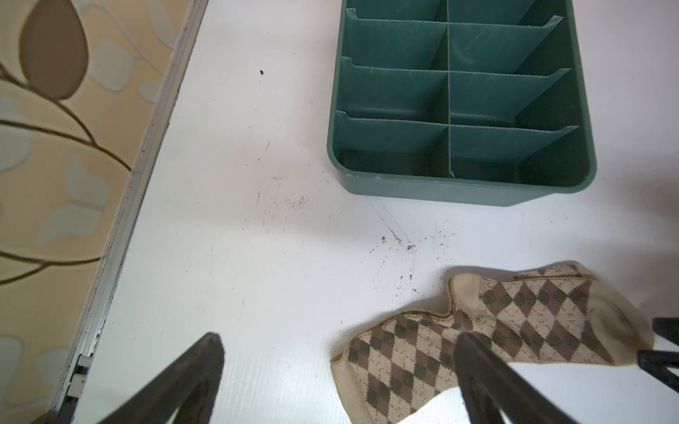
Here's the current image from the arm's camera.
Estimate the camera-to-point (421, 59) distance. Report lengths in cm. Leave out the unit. 30.2
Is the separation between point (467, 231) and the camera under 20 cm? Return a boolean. false
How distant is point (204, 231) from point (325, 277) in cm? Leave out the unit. 16.0
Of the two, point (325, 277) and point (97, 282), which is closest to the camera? point (325, 277)
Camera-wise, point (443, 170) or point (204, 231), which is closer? point (443, 170)
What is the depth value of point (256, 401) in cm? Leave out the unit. 25.1
